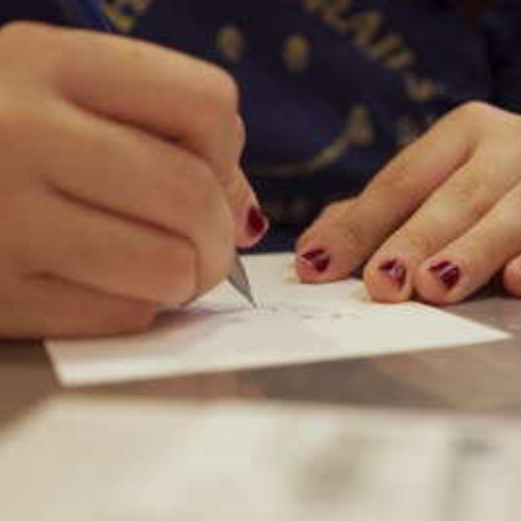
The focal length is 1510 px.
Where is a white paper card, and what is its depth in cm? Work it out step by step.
Location: (267, 330)
Edges: (50, 354), (504, 334)
Size in the image = √((504 − 50)² + (354 − 334)²) = 454 px
Physical size ≈ 12.5 cm
Depth = focal length × physical size ÷ size in the image = 1510 × 12.5 ÷ 454 = 41.6 cm
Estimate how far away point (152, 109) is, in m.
0.38
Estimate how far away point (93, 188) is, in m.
0.38
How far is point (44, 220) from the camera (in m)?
0.38
